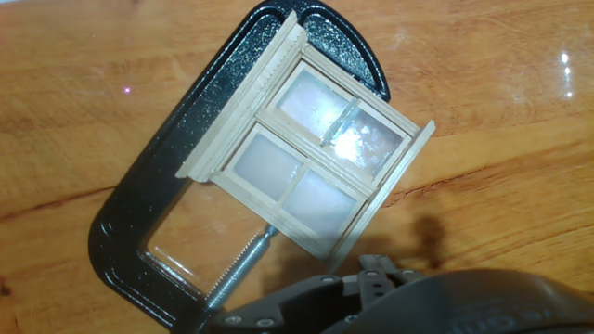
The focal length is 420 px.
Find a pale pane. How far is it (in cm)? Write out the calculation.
Pixel: (266, 166)
Opposite edges: (245, 151), (289, 182)
Size in the image = √((289 - 245)² + (182 - 151)²) = 54 px
Real size ≈ 4.5 cm
Distance from the camera = focal length × real size / size in the image = 420 × 4.5 / 54 = 35.0 cm
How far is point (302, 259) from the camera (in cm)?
36.8
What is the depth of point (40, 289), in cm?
36.2
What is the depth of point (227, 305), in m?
0.367
